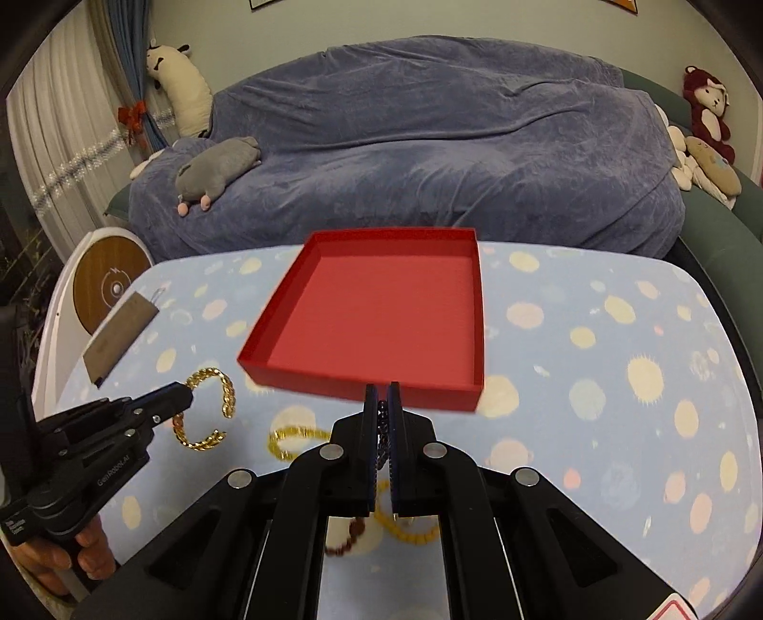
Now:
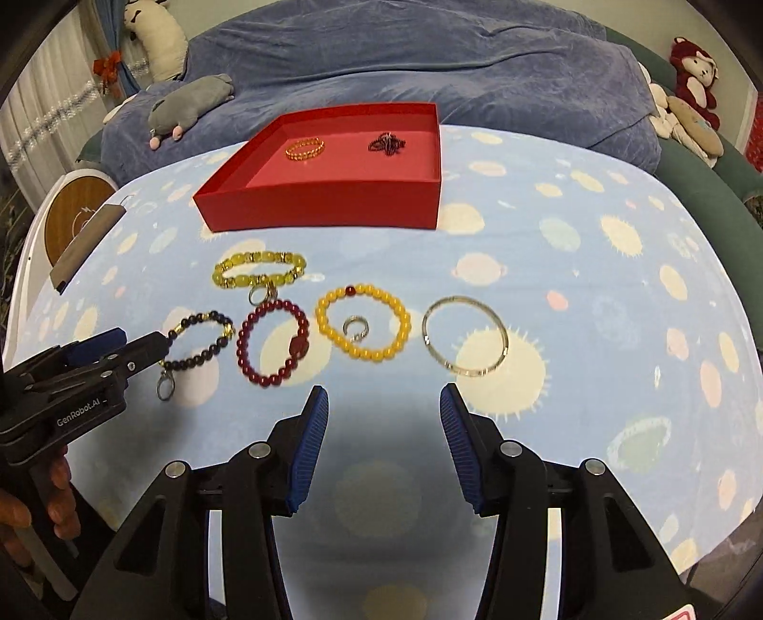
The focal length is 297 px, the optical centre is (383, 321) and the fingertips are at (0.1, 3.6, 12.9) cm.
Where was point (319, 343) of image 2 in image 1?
[373, 526]
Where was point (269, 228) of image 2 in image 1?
[314, 394]
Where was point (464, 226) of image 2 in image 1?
[500, 406]
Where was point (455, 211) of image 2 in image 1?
[493, 387]
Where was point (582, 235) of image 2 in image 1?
[607, 394]
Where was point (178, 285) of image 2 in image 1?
[233, 443]
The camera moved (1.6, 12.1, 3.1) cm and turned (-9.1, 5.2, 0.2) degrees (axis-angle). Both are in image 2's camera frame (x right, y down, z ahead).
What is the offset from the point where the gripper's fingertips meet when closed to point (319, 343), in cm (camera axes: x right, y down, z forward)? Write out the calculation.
In image 1: (373, 526)
Lens distortion: too large to triangulate
Estimated depth ≈ 19.6 cm
Right of the camera = (x - centre x) × depth / focal length = (319 - 383) × 19.6 / 297 = -4.2 cm
Down from the camera = (y - centre y) × depth / focal length = (343 - 321) × 19.6 / 297 = 1.5 cm
Offset = (right, down, depth) - fingertips = (-4.2, 1.5, 19.6) - (0.1, 3.6, 12.9) = (-4.3, -2.1, 6.7) cm
If I closed now, would that point be between the fingertips? no
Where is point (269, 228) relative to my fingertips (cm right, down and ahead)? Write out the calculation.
In image 1: (314, 394)
Lens distortion: too large to triangulate
Estimated depth ≈ 26.6 cm
Right of the camera ≈ -11.2 cm
Down from the camera ≈ -9.1 cm
Offset = (right, down, depth) - fingertips = (-11.2, -9.1, 26.6) - (0.1, 3.6, 12.9) = (-11.3, -12.7, 13.7) cm
If I closed now, would that point be between the fingertips? no
